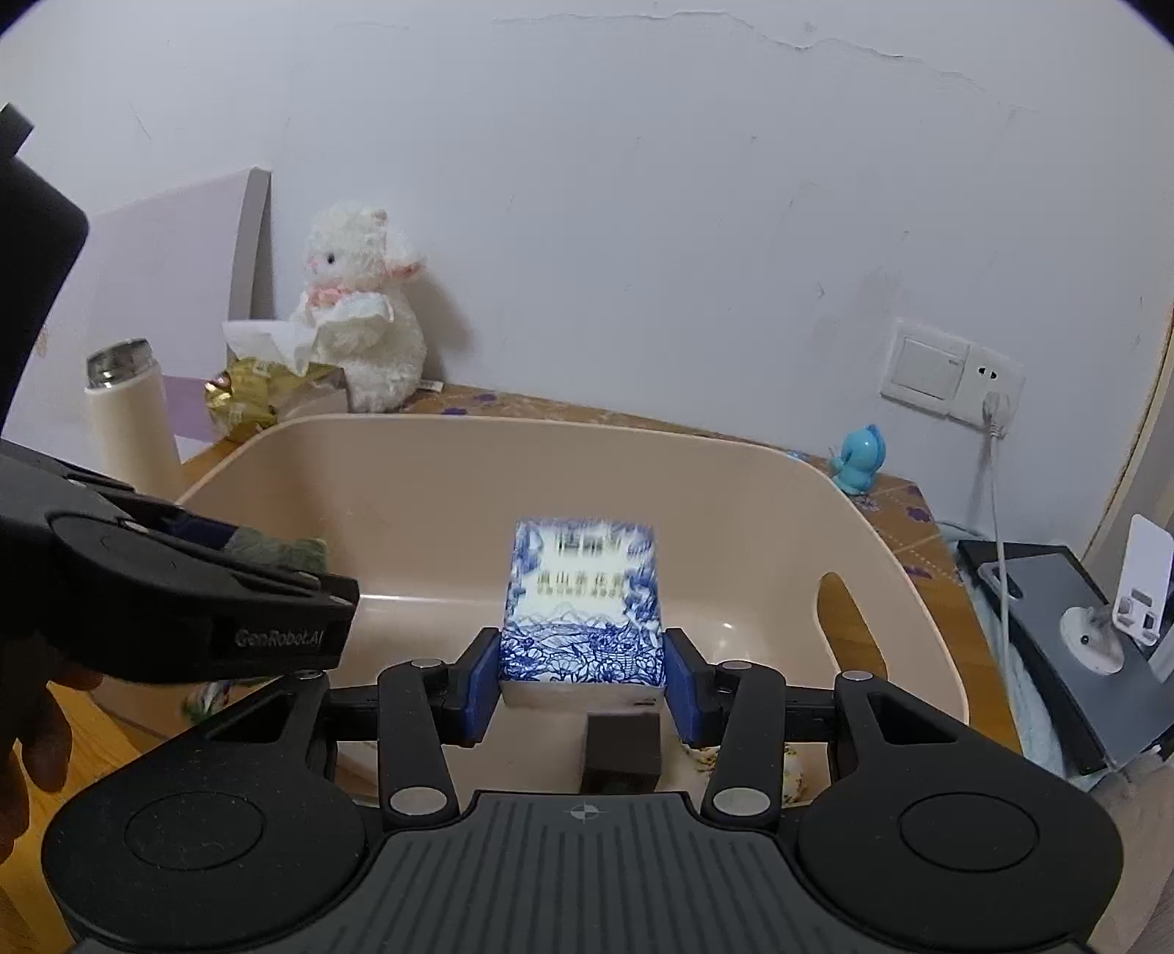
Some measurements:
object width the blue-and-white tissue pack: 0.040 m
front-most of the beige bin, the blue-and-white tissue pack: The blue-and-white tissue pack
